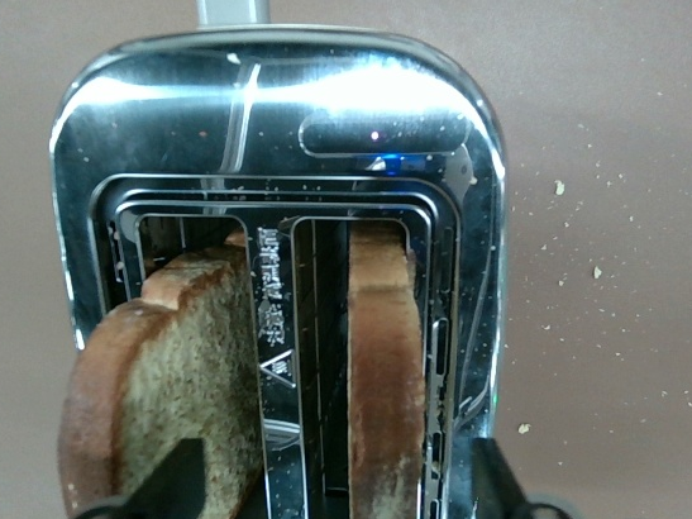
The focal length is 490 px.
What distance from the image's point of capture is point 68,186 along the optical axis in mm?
160

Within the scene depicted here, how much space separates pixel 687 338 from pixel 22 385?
1.700 feet

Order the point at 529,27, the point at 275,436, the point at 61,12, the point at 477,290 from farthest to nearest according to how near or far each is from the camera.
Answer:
the point at 61,12, the point at 529,27, the point at 275,436, the point at 477,290

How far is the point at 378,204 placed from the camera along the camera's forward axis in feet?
0.488

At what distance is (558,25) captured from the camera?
0.943 feet

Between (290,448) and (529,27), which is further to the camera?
(529,27)

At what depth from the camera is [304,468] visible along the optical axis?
183mm

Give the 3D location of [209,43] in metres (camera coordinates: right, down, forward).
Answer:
(-0.040, -0.063, 0.144)

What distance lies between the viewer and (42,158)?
354 mm

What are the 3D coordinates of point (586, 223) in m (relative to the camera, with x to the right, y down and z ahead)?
(0.160, -0.024, 0.318)

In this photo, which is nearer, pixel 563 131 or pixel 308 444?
pixel 308 444

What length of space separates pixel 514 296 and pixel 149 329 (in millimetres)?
262

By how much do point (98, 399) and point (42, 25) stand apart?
0.986 ft

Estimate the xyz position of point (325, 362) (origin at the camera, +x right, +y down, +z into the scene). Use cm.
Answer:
(-0.8, 4.0, 19.0)

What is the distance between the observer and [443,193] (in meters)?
0.146

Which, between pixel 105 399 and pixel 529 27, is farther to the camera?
pixel 529 27

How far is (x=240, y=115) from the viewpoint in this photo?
0.145 m

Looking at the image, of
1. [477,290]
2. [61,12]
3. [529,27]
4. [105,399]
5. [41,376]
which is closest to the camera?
[105,399]

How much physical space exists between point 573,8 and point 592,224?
13.3 cm

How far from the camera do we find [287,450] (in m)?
0.181

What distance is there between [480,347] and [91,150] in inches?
5.41

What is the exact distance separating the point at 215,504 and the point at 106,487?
0.060m

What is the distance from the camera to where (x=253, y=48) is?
0.143 meters
